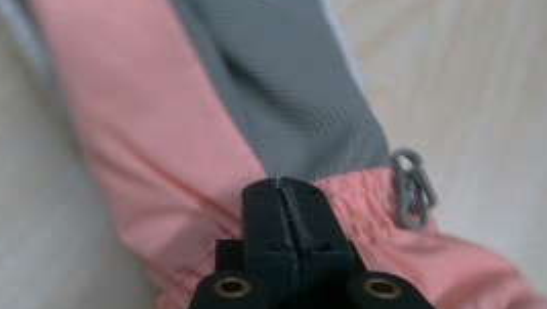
viewer distance to the surface at (529, 76) - 8.0 in
viewer distance to the surface at (326, 230) - 3.5 in
viewer distance to the surface at (421, 58) - 7.6 in
viewer distance to the surface at (283, 201) - 4.2 in
viewer distance to the surface at (259, 111) - 6.0 in
viewer distance to the surface at (11, 111) - 5.7 in
the surface at (513, 162) distance from lens - 7.1 in
